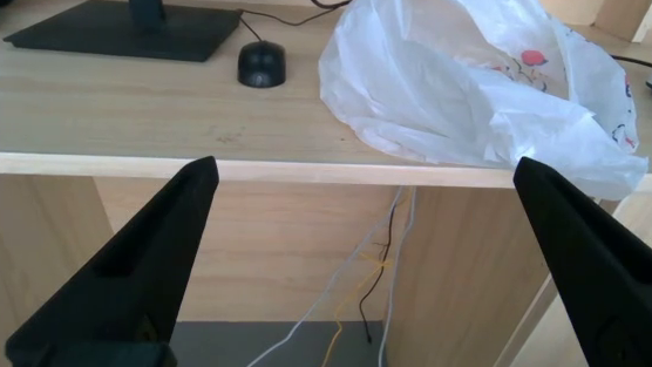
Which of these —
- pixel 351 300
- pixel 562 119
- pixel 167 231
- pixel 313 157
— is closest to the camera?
pixel 167 231

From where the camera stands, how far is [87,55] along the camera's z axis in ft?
1.49

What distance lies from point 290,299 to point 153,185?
0.54m

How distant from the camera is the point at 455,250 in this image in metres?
0.67

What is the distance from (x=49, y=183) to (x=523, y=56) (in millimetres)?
862

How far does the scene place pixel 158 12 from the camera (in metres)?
0.53

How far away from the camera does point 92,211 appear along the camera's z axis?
92.0 cm

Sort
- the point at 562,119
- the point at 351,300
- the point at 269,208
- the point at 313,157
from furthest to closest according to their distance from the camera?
the point at 351,300 → the point at 269,208 → the point at 313,157 → the point at 562,119

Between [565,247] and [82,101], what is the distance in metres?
0.40

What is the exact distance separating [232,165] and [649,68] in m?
0.61

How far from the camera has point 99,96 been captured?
374mm

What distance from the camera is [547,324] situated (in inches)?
17.66

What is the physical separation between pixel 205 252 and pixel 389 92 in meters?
0.88

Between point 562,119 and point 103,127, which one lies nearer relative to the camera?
point 562,119

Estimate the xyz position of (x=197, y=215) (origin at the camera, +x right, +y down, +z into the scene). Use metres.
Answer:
(-0.039, 0.010, 0.120)

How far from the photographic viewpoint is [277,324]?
1.22 metres

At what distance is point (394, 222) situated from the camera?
0.96m

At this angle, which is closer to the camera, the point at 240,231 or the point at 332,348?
the point at 240,231

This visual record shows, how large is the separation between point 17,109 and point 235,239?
0.73 metres

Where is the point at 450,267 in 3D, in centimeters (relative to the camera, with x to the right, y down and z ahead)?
(23.2, 15.6, 69.6)

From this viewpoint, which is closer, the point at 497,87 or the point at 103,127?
the point at 497,87

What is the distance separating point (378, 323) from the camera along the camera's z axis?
1.21 metres

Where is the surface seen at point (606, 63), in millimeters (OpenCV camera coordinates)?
(283, -120, 370)
